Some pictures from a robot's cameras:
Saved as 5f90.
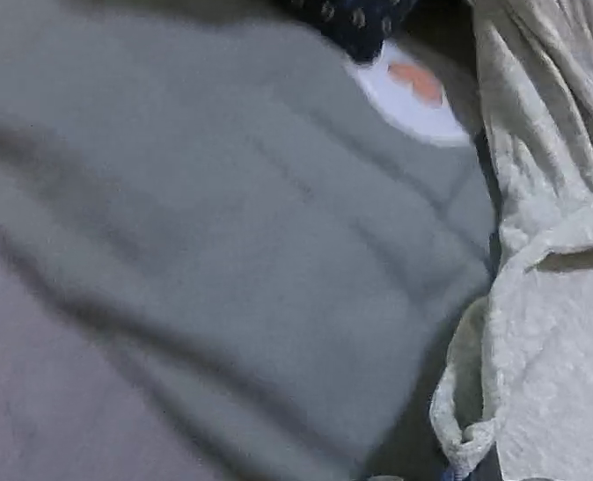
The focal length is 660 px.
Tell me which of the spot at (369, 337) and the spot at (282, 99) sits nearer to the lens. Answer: the spot at (369, 337)
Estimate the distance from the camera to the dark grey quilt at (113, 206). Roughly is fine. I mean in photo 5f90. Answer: ~184mm
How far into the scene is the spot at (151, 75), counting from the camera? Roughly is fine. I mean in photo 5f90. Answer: ~209mm
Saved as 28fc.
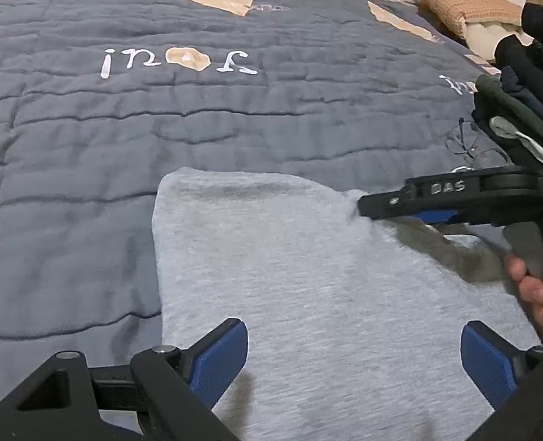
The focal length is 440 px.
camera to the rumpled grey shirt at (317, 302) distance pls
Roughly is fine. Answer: ~222mm
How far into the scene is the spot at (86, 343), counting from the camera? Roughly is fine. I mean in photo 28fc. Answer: ~220mm
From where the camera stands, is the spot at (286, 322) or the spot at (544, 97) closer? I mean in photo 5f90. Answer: the spot at (286, 322)
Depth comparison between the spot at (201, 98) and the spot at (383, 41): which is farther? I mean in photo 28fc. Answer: the spot at (383, 41)
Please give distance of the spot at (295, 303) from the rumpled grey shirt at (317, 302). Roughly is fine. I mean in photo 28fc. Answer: ~11mm
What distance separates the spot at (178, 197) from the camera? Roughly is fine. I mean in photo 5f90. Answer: ~192mm
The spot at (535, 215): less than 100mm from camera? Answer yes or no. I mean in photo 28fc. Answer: no
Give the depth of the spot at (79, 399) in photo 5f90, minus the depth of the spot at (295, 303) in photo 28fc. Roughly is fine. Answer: -50mm
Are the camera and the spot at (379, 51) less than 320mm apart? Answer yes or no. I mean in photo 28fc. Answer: no
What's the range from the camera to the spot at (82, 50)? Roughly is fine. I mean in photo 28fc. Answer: ~478mm
